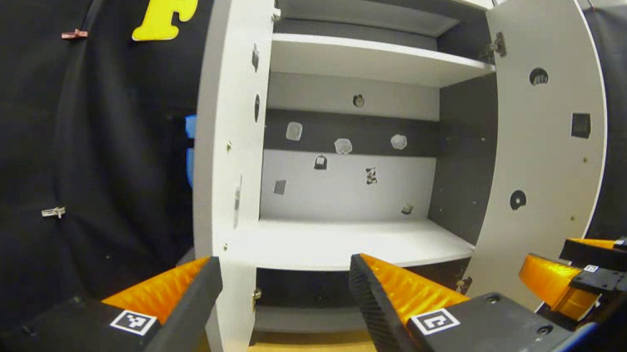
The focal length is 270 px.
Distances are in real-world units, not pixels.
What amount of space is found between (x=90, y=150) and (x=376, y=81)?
0.830 m

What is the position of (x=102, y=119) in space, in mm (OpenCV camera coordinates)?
(-606, -161, 577)

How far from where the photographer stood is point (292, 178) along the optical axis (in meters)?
0.613

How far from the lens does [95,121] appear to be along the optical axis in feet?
1.879

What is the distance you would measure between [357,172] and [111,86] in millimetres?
737

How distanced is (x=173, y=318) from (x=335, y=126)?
0.562m

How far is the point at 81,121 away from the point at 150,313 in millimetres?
817

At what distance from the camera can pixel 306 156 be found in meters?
0.605

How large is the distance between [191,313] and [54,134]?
2.896 ft

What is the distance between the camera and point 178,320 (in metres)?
0.079

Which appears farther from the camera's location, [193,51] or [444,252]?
[193,51]

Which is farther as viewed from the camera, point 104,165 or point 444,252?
point 104,165

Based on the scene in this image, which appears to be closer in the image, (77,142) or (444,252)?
(444,252)

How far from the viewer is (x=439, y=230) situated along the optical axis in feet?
1.752

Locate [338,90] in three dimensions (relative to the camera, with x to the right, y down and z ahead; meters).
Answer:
(0.061, -0.222, 0.583)

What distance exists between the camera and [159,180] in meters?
0.642

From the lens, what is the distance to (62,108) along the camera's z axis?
519 mm

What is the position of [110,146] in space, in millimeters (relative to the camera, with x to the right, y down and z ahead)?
(-581, -74, 601)

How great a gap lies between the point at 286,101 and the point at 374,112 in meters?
0.207

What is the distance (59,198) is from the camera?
57.1 cm

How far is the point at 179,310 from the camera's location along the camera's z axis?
0.086 m
